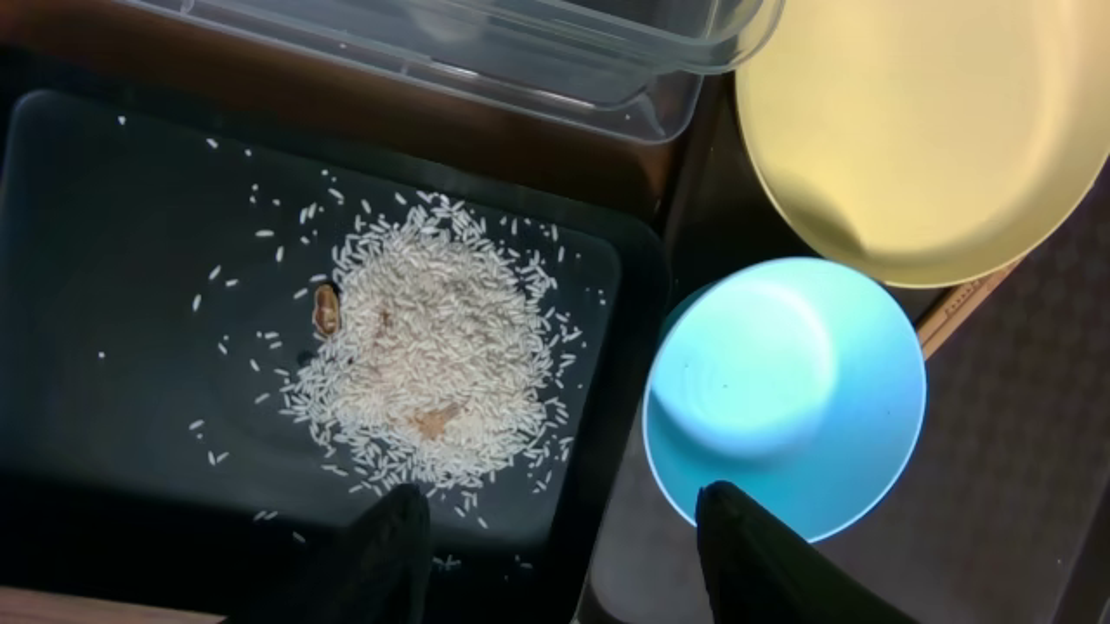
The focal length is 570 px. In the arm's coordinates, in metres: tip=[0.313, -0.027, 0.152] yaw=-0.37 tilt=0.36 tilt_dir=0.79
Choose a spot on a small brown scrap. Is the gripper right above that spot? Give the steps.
Small brown scrap: at (325, 314)
Going straight down, the gripper lands at: (504, 346)
Offset right in the image ≈ -0.075 m
Offset up in the image ≈ 0.014 m
Image right, in the arm's axes = (cos(yaw), sin(yaw)) = (cos(-0.37), sin(-0.37)) = (0.932, -0.362)
Image up, in the arm's axes = (-sin(yaw), cos(yaw)) = (0.362, 0.932)
Move = offset right × image right + offset up × image up = -0.075 × (0.932, -0.362) + 0.014 × (0.362, 0.932) = (-0.065, 0.040) m
New position = tip + move = (0.313, -0.027) + (-0.065, 0.040) = (0.248, 0.013) m
Distance to move = √((-0.065)² + 0.040²) = 0.076 m
Lined up (within 0.02 m)? 0.076 ≥ 0.02, so no
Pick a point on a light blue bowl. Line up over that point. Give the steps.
Light blue bowl: at (784, 397)
Going straight down, the gripper lands at: (504, 346)
Offset right in the image ≈ 0.134 m
Offset up in the image ≈ -0.028 m
Image right, in the arm's axes = (cos(yaw), sin(yaw)) = (cos(-0.37), sin(-0.37)) = (0.932, -0.362)
Image up, in the arm's axes = (-sin(yaw), cos(yaw)) = (0.362, 0.932)
Move = offset right × image right + offset up × image up = 0.134 × (0.932, -0.362) + (-0.028) × (0.362, 0.932) = (0.115, -0.075) m
New position = tip + move = (0.313, -0.027) + (0.115, -0.075) = (0.428, -0.102) m
Distance to move = √(0.115² + (-0.075)²) = 0.137 m
Lined up already (within 0.02 m)? 0.137 ≥ 0.02, so no
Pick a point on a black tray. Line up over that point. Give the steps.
Black tray: at (129, 214)
Going straight down, the gripper lands at: (504, 346)
Offset right in the image ≈ -0.149 m
Offset up in the image ≈ 0.056 m
Image right, in the arm's axes = (cos(yaw), sin(yaw)) = (cos(-0.37), sin(-0.37)) = (0.932, -0.362)
Image up, in the arm's axes = (-sin(yaw), cos(yaw)) = (0.362, 0.932)
Move = offset right × image right + offset up × image up = -0.149 × (0.932, -0.362) + 0.056 × (0.362, 0.932) = (-0.119, 0.106) m
New position = tip + move = (0.313, -0.027) + (-0.119, 0.106) = (0.194, 0.079) m
Distance to move = √((-0.119)² + 0.106²) = 0.159 m
Lined up already (within 0.02 m)? 0.159 ≥ 0.02, so no
